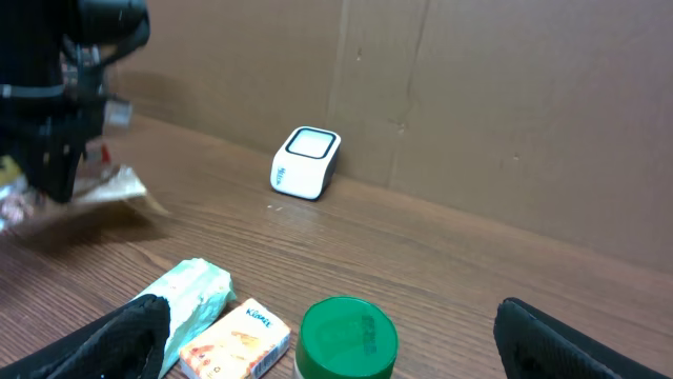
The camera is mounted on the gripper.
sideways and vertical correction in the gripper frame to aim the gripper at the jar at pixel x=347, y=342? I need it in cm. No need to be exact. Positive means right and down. (1, 11)
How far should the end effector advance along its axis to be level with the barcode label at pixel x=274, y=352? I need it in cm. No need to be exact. 12
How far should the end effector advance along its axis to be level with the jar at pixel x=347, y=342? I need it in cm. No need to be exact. 8
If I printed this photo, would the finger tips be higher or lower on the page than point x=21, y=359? higher
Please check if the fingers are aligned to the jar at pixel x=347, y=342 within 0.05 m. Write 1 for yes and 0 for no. 0
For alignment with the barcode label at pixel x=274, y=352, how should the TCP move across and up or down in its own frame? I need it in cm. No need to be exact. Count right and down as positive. (-5, 17)
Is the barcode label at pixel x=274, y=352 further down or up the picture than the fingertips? down
